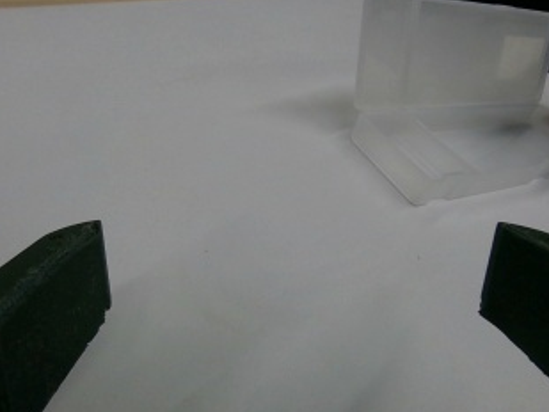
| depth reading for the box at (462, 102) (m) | 0.31 |
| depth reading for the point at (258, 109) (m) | 0.28 |
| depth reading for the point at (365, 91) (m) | 0.27 |
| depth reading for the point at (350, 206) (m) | 0.22 |
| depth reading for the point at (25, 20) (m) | 0.31 |
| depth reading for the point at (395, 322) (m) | 0.16 |
